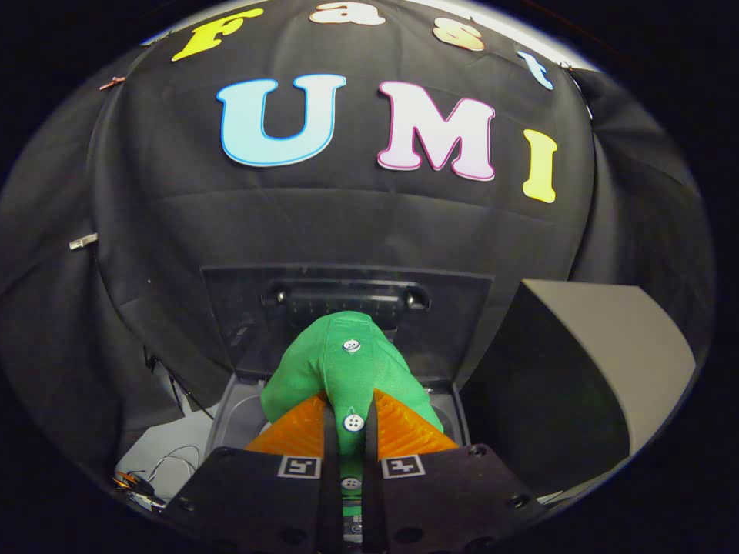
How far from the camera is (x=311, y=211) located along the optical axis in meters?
0.59

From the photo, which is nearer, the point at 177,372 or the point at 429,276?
the point at 429,276

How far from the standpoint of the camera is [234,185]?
510 mm

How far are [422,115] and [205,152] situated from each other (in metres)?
0.55

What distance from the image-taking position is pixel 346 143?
0.52 metres

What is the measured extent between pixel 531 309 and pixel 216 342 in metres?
0.88

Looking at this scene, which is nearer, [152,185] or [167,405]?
[152,185]

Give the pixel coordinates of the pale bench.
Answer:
(163, 454)

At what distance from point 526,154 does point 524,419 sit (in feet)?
2.72

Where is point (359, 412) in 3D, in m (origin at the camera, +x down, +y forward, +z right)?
(0.074, 0.105, -0.004)

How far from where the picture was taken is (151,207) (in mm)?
465

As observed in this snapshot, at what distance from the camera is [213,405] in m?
0.87

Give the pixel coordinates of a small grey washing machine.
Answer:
(236, 415)

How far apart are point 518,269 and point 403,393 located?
34.04 inches

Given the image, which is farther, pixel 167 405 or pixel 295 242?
pixel 167 405

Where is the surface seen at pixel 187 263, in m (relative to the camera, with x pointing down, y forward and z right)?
(-0.050, 0.572, -0.507)

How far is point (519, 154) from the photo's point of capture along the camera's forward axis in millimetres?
603

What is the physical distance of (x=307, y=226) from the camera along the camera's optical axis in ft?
1.99

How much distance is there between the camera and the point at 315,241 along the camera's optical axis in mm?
632
